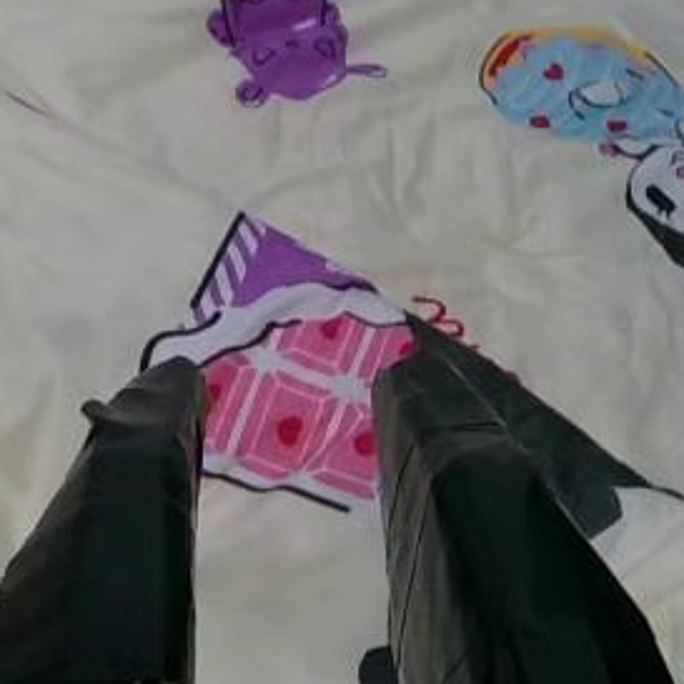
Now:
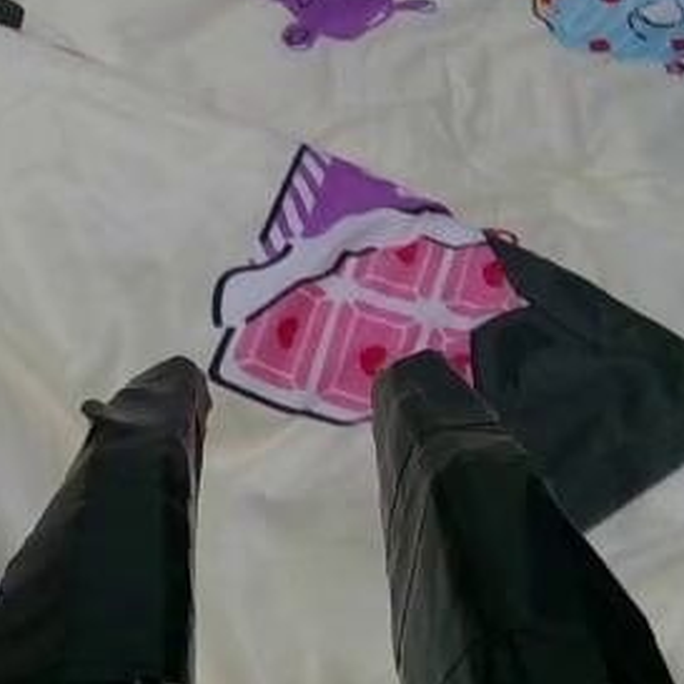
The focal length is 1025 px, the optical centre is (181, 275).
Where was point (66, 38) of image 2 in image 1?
[22, 82]
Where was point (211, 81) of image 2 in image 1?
[163, 132]
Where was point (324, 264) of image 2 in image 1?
[250, 334]
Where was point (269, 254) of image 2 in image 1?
[198, 320]
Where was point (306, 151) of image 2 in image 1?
[243, 220]
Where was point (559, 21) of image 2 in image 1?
[504, 95]
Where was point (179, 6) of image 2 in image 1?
[137, 55]
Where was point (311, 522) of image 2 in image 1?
[219, 584]
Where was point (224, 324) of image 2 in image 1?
hidden
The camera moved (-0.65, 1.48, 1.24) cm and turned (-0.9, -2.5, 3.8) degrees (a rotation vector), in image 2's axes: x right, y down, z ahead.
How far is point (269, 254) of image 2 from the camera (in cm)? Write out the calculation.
In image 1: (198, 320)
Lens distortion: small
With the camera's turn undone = (198, 320) rotated by (0.9, 2.5, -3.8) degrees = (245, 301)
Disparity in y = 301 - 254 = 47 px
Pixels from centre = 301 - 275 = 26 px
Depth = (focal length * move down - pixels from centre * move ahead) / disparity = (1025 * 1.48 - 26 * 1.24) / 47 = (1517 - 32.24) / 47 = 1484.76 / 47 = 31.6 cm
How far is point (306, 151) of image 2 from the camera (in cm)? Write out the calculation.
In image 1: (243, 220)
Lens distortion: small
With the camera's turn undone = (243, 220) rotated by (0.9, 2.5, -3.8) degrees = (284, 198)
Disparity in y = 198 - 151 = 47 px
Pixels from centre = 198 - 275 = -77 px
Depth = (focal length * move down - pixels from centre * move ahead) / disparity = (1025 * 1.48 - (-77) * 1.24) / 47 = (1517 - (-95.48)) / 47 = 1612.48 / 47 = 34.3 cm
